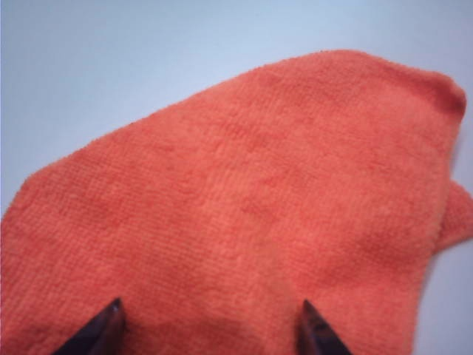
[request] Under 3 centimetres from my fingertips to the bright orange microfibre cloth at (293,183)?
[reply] No
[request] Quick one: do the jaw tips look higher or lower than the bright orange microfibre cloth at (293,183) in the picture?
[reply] Lower
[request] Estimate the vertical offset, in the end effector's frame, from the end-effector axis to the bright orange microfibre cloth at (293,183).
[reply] Up 2.1 centimetres
